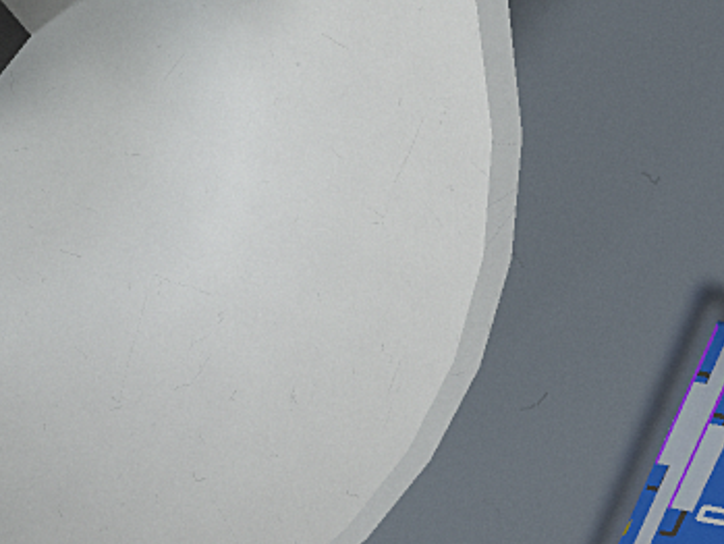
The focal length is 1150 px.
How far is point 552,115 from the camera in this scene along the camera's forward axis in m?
0.152

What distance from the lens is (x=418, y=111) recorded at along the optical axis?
0.413 ft

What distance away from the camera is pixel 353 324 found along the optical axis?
0.473 ft

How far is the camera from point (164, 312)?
0.161 metres
